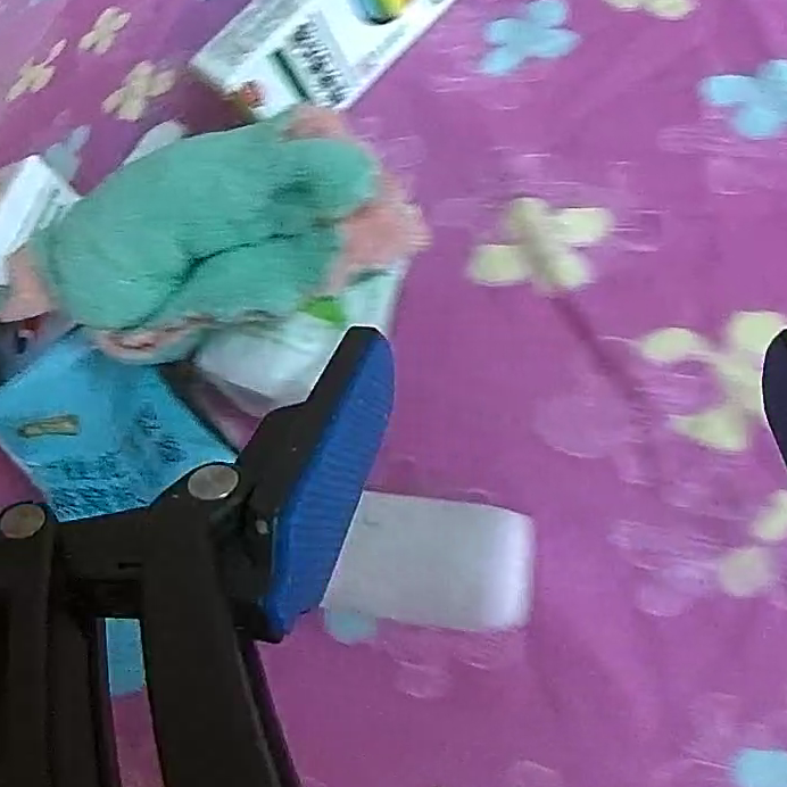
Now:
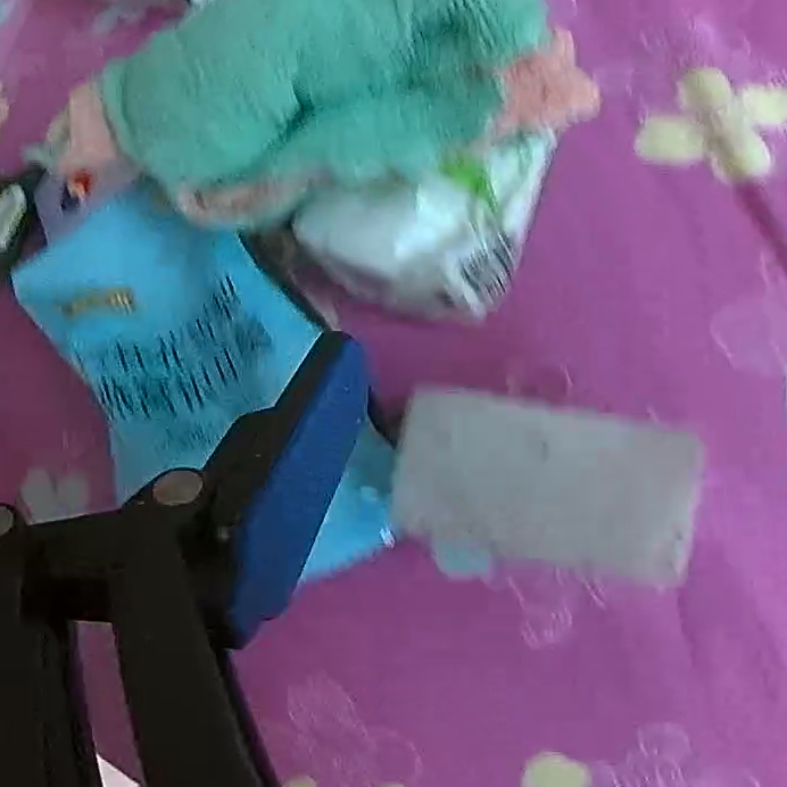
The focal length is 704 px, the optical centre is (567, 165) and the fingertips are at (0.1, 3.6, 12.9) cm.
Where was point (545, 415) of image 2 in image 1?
[403, 501]
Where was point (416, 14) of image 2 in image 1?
[268, 181]
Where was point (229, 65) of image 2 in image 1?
[129, 230]
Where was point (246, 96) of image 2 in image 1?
[144, 255]
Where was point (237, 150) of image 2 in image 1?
[141, 300]
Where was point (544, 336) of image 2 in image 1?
[398, 435]
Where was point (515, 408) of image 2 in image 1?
[379, 496]
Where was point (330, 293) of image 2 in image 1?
[228, 412]
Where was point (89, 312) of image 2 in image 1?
[40, 435]
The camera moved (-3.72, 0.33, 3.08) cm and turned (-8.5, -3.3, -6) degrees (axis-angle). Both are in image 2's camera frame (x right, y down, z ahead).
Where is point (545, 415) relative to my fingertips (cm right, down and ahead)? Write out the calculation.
Same point in image 1: (403, 501)
Lens distortion: too large to triangulate
Depth ~ 11.9 cm
Right of the camera ~ -0.4 cm
Down from the camera ~ 4.4 cm
Offset = (right, down, depth) - fingertips = (-0.4, 4.4, 11.9) - (0.1, 3.6, 12.9) = (-0.5, 0.8, -1.0) cm
Would closing now pinch that exact spot? yes
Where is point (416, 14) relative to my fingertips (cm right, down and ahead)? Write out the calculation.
Same point in image 1: (268, 181)
Lens distortion: too large to triangulate
Depth ~ 15.8 cm
Right of the camera ~ -3.5 cm
Down from the camera ~ -3.5 cm
Offset = (right, down, depth) - fingertips = (-3.5, -3.5, 15.8) - (0.1, 3.6, 12.9) = (-3.6, -7.1, 2.9) cm
Would closing now pinch that exact spot? no
